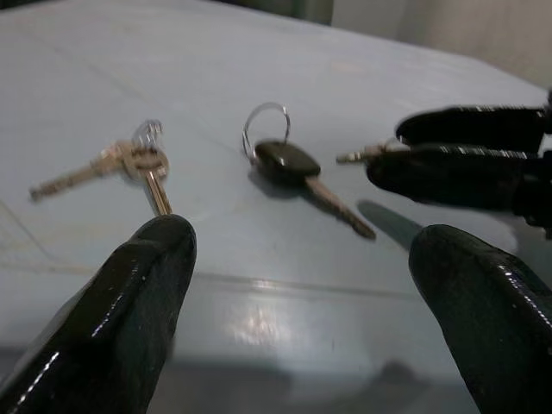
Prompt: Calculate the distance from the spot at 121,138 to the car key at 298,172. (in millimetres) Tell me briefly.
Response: Looks like 101 millimetres.

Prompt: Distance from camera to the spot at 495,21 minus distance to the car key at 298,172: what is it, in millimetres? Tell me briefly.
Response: by 719 millimetres

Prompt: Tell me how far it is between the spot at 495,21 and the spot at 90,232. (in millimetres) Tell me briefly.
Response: roughly 1107 millimetres

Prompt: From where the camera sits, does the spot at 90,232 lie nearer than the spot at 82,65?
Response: yep

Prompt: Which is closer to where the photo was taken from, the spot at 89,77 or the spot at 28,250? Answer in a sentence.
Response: The spot at 28,250 is closer to the camera.

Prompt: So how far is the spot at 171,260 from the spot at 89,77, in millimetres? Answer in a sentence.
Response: It's about 243 millimetres.

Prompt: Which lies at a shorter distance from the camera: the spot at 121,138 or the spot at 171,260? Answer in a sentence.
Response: The spot at 171,260 is closer to the camera.

